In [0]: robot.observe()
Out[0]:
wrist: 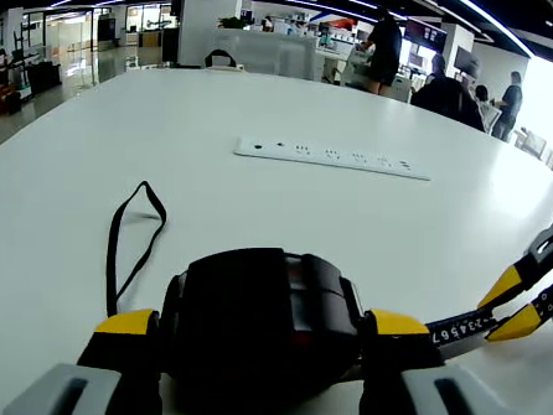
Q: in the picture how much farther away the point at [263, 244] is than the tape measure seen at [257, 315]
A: The gap is 0.13 m.
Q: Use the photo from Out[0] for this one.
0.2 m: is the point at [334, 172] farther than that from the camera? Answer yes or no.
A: yes
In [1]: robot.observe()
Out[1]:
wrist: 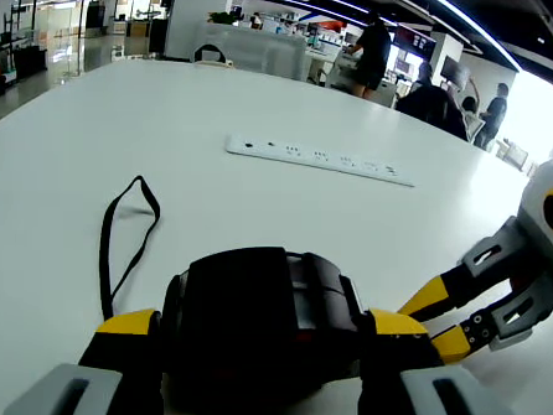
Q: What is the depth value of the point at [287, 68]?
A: About 0.89 m from the camera.
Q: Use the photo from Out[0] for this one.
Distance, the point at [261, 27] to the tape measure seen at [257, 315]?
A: ~5.63 m
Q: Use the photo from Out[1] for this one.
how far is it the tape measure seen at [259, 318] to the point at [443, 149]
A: Looks like 0.80 m.
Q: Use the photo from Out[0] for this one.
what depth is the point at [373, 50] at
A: The depth is 2.39 m.
